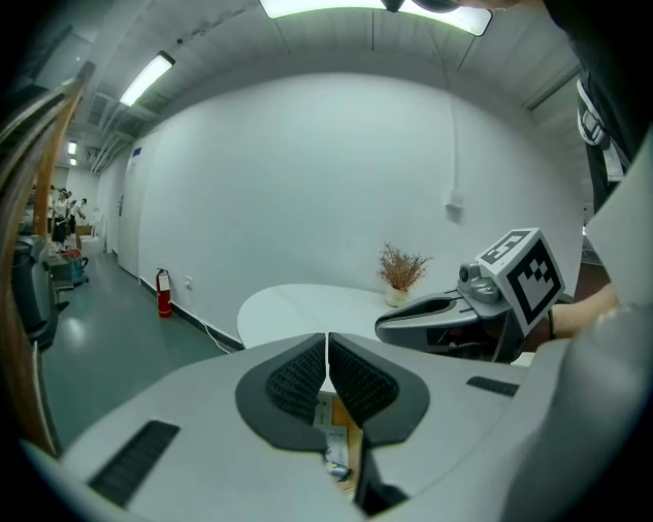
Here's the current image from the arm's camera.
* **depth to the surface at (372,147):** 0.73 m.
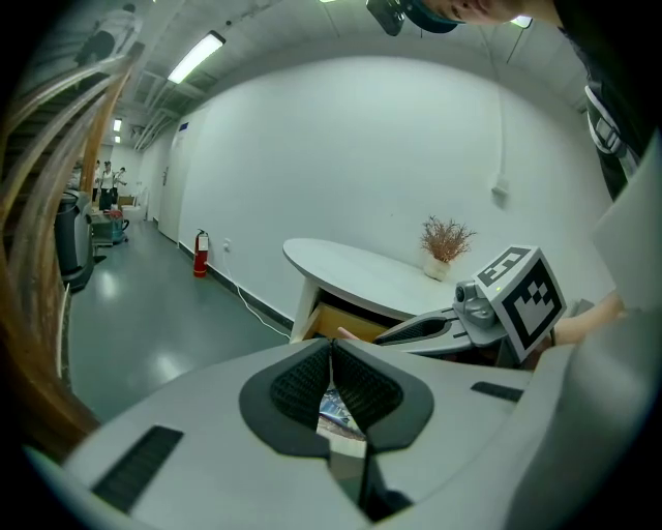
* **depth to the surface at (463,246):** 0.55 m.
